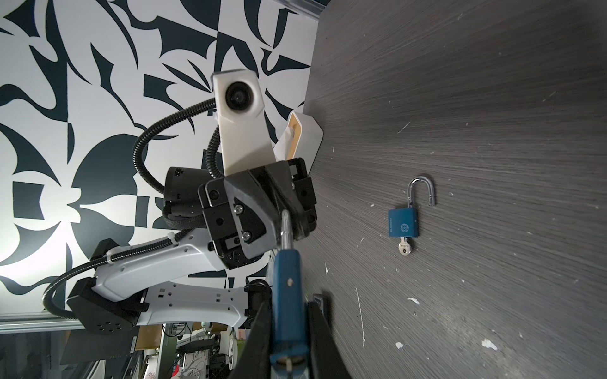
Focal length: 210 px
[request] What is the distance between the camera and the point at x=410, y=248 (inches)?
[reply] 10.5 inches
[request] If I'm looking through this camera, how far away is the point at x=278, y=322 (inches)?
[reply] 2.9 inches
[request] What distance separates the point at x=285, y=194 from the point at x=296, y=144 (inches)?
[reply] 16.1 inches
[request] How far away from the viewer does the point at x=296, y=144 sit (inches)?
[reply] 21.0 inches
